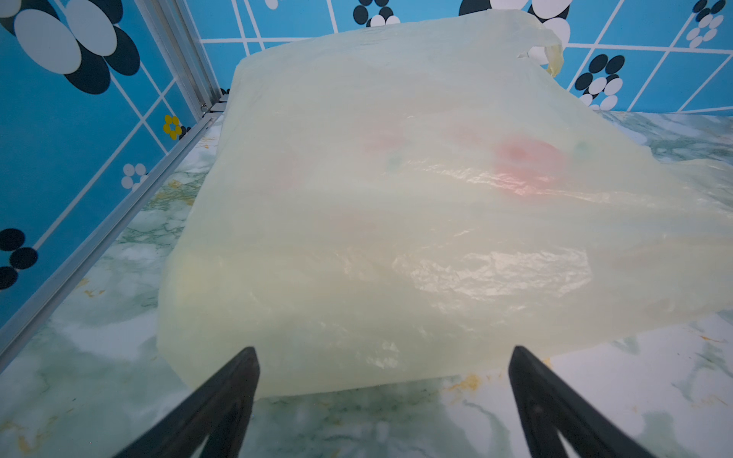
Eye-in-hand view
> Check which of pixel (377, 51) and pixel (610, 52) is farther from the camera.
That's pixel (610, 52).
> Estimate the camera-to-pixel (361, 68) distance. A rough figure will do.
Maybe 23 centimetres.
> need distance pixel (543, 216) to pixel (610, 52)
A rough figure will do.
The distance is about 41 centimetres.
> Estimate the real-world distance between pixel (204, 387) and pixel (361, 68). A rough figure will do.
roughly 23 centimetres
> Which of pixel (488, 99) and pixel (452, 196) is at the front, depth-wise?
It looks like pixel (452, 196) is nearer.
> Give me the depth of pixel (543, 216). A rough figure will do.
The camera is 15 centimetres from pixel (543, 216).
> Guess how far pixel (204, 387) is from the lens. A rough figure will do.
The depth is 7 centimetres.
